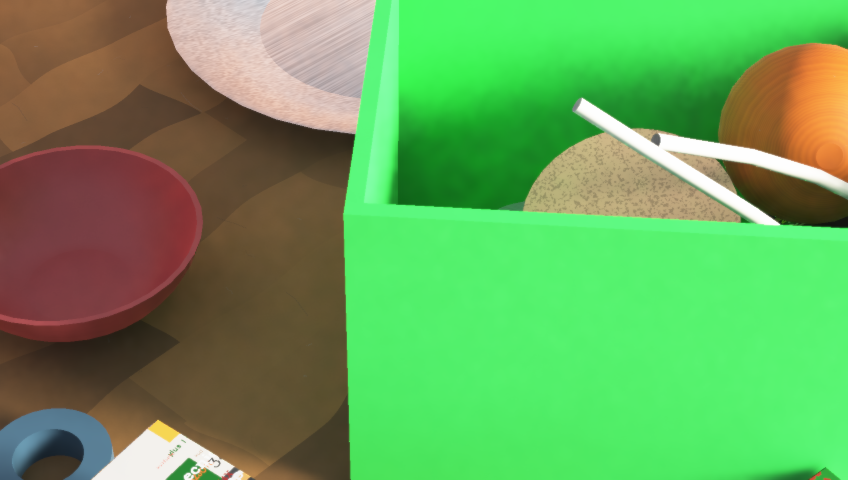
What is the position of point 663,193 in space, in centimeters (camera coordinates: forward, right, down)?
(68.7, 10.7, -2.1)

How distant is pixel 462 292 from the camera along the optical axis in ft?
2.014

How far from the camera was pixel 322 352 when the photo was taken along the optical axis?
767mm

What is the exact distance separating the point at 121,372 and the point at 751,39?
35.1 centimetres

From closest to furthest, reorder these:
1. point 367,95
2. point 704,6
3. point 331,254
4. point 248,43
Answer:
point 367,95
point 704,6
point 331,254
point 248,43

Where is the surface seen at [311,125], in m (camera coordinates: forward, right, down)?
(0.864, -0.063, -0.065)

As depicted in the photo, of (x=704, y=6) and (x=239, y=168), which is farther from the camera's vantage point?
(x=239, y=168)

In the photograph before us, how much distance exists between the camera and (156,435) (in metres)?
0.627

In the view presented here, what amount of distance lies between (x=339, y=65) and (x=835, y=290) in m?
0.419

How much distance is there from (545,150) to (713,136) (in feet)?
0.287

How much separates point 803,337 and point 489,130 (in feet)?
0.785

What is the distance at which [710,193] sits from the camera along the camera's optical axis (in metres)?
0.628

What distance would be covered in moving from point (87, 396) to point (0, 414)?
0.136 ft

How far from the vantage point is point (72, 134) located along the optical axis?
0.891 m

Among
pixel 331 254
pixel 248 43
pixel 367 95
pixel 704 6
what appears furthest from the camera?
pixel 248 43

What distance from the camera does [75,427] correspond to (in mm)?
705

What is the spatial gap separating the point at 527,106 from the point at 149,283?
0.709 ft

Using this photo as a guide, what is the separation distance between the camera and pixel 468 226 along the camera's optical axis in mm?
589

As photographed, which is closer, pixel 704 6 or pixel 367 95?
pixel 367 95

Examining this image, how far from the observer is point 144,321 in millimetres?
781

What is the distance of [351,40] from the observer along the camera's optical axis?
0.957 m

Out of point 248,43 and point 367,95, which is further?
point 248,43

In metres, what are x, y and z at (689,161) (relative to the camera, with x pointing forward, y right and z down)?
(0.693, 0.120, -0.036)
